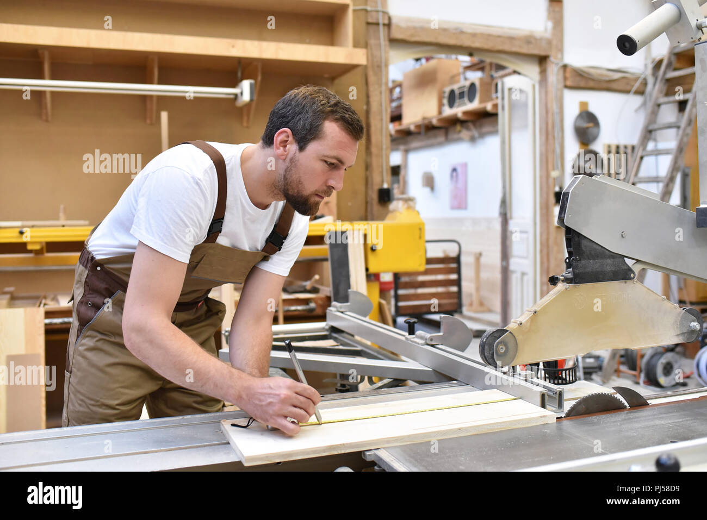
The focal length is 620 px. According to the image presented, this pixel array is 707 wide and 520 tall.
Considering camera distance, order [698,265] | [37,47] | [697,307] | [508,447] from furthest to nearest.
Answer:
[697,307] > [37,47] > [698,265] > [508,447]

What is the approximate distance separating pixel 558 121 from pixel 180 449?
4612 mm

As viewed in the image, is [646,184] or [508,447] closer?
[508,447]

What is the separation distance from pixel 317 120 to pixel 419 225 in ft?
7.64

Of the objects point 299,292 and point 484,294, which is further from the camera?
point 484,294

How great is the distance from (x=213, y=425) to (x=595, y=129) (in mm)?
4714

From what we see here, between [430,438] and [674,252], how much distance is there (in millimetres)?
716

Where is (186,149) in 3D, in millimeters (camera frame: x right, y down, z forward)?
(-396, -261, 1456)

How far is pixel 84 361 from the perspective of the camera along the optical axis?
169 centimetres

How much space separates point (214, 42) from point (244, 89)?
0.30 metres

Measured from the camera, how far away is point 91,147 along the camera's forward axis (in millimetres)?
3717

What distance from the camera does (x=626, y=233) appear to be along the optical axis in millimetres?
1374

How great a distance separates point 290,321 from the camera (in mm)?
3672

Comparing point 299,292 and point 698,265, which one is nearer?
point 698,265

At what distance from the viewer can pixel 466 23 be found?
4590mm

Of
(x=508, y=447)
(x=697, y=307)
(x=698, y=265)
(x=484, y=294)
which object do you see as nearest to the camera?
(x=508, y=447)

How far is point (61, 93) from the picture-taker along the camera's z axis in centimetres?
365

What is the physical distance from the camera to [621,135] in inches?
211

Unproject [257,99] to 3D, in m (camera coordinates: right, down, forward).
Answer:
(-0.62, -1.04, 3.99)

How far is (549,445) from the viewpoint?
1.23 metres

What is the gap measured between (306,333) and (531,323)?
144 centimetres
